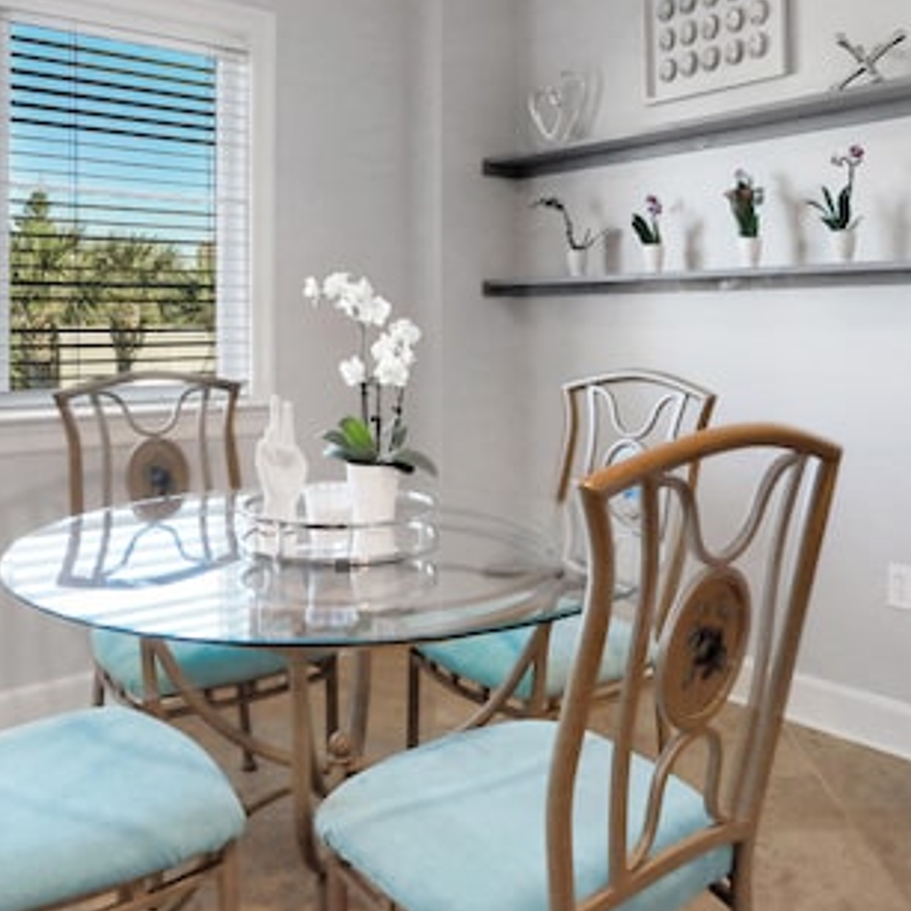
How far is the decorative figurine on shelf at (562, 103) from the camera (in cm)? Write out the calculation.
Endpoints: (563, 70), (562, 145)
Actual span ≈ 26.4 cm
Span in pixels = sqrt((563 - 562)^2 + (145 - 70)^2) = 75 px
Focal length ≈ 980 px
Depth = focal length * actual span / span in pixels = 980 * 26.4 / 75 = 345.0 cm
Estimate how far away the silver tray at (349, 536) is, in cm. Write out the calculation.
Endpoints: (245, 531), (437, 529)
Actual span ≈ 34.7 cm
Span in pixels = sqrt((437 - 245)^2 + (531 - 529)^2) = 192 px
Depth = focal length * actual span / span in pixels = 980 * 34.7 / 192 = 177.1 cm
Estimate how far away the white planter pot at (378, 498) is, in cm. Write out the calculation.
Endpoints: (374, 464), (374, 525)
Actual span ≈ 11.1 cm
Span in pixels = 525 - 464 = 61 px
Depth = focal length * actual span / span in pixels = 980 * 11.1 / 61 = 178.3 cm
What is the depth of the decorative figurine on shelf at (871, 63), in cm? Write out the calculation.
Endpoints: (835, 36), (908, 36)
Actual span ≈ 19.1 cm
Span in pixels = 908 - 835 = 73 px
Depth = focal length * actual span / span in pixels = 980 * 19.1 / 73 = 256.4 cm
